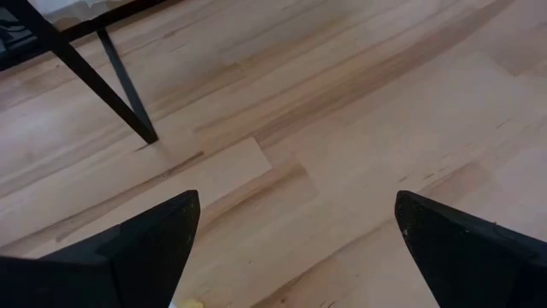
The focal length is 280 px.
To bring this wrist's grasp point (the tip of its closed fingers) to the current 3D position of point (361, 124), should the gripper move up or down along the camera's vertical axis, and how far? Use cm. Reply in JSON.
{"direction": "up", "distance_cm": 5.2}

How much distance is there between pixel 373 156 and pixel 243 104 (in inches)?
5.70

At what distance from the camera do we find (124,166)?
0.279 meters

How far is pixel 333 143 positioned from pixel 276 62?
4.75 inches

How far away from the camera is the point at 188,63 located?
1.074 feet

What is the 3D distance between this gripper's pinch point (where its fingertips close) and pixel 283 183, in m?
0.153

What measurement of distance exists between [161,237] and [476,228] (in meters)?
0.086

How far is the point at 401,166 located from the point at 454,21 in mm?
210

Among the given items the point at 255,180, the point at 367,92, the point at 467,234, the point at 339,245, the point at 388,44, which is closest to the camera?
the point at 467,234

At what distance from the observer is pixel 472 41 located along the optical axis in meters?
0.317

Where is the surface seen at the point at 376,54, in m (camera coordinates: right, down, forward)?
(0.116, -0.118, 0.317)

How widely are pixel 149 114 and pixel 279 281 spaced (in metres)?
0.219

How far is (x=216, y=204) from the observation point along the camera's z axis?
25.7 centimetres

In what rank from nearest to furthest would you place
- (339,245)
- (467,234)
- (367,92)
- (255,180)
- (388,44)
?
(467,234) < (339,245) < (255,180) < (367,92) < (388,44)

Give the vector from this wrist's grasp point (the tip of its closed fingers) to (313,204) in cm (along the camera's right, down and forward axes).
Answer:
(2.4, 2.5, 14.3)

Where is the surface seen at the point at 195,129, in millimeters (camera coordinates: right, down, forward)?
(-84, -29, 291)

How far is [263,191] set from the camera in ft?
0.853

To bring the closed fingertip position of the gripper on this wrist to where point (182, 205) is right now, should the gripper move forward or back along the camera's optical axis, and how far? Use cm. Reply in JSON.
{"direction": "back", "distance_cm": 1.9}

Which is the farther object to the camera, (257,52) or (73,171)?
(257,52)

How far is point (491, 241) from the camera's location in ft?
0.216

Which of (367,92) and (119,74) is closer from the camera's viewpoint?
(367,92)

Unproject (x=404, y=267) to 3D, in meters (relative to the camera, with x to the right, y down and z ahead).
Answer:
(0.107, 0.091, 0.227)

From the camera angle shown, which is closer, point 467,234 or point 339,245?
point 467,234

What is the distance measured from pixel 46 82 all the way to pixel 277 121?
28.4 cm

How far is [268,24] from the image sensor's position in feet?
1.133

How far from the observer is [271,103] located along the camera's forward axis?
11.74 inches

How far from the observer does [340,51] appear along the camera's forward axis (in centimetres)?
32.2
